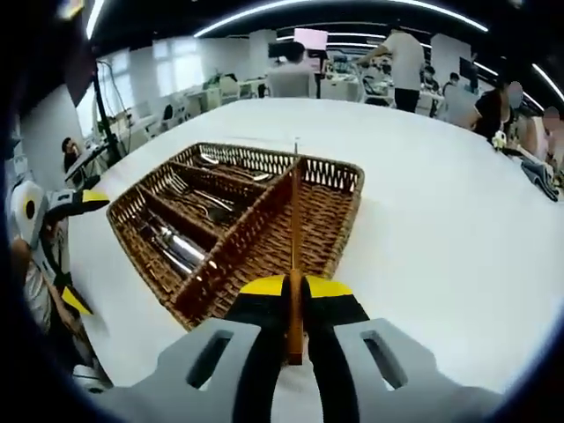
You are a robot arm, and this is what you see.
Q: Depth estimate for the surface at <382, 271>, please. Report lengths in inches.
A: 7.1
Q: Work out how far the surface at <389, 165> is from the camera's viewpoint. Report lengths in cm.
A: 36.4
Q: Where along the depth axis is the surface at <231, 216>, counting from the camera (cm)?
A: 25.5
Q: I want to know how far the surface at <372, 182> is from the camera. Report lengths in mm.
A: 314
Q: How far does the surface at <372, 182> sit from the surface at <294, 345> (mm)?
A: 298
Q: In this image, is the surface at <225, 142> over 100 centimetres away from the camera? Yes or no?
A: no
